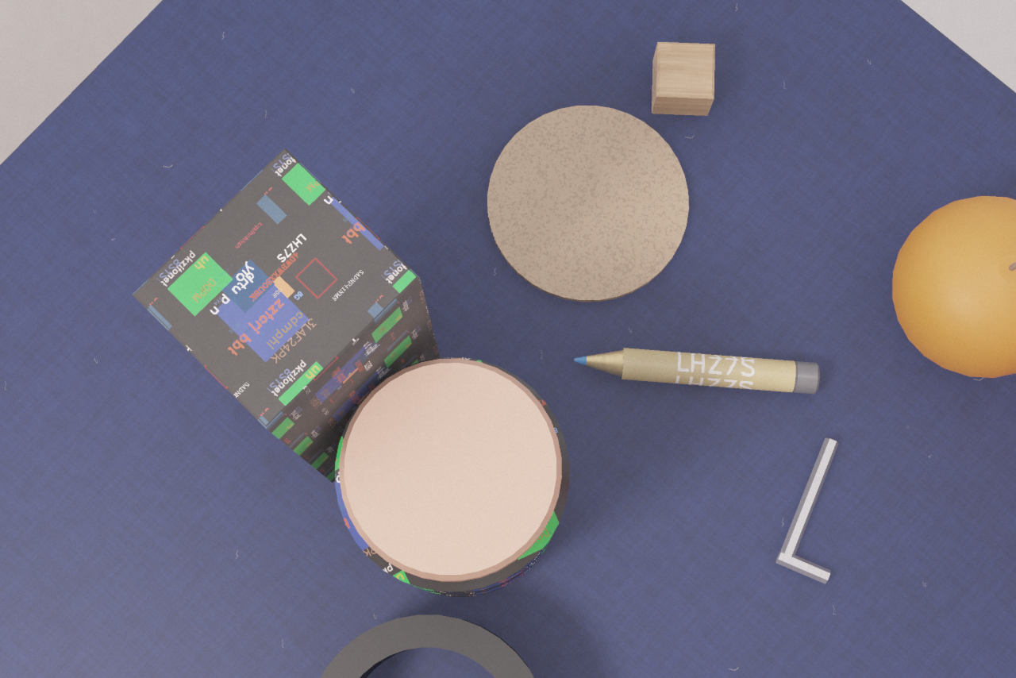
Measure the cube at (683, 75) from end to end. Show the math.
Physical size ~ 3.4 cm
Edges: (682, 115), (684, 42)
Apparent size = sqrt((684 - 682)**2 + (115 - 42)**2) = 73 px
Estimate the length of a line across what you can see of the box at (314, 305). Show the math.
Physical size ~ 7.1 cm
Edges: (229, 391), (380, 240)
Apparent size = sqrt((380 - 229)**2 + (391 - 240)**2) = 214 px
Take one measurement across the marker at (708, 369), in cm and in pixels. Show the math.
Physical size ~ 11.1 cm
Edges: (575, 359), (819, 378)
Apparent size = sqrt((819 - 575)**2 + (378 - 359)**2) = 245 px
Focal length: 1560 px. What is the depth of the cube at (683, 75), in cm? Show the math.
Distance = focal length * physical size / apparent size = 1560 * 3.4 / 73 = 72.7 cm
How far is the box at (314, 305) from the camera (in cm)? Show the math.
Distance = focal length * physical size / apparent size = 1560 * 7.1 / 214 = 51.8 cm
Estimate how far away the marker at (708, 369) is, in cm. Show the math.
Distance = focal length * physical size / apparent size = 1560 * 11.1 / 245 = 70.7 cm
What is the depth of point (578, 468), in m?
0.710
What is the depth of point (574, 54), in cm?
74.6
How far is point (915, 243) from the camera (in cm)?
67.7
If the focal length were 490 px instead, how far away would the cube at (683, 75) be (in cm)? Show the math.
Distance = focal length * physical size / apparent size = 490 * 3.4 / 73 = 22.8 cm
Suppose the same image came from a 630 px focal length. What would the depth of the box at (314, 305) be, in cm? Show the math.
Distance = focal length * physical size / apparent size = 630 * 7.1 / 214 = 20.9 cm
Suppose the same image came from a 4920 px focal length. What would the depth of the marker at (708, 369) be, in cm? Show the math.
Distance = focal length * physical size / apparent size = 4920 * 11.1 / 245 = 222.9 cm
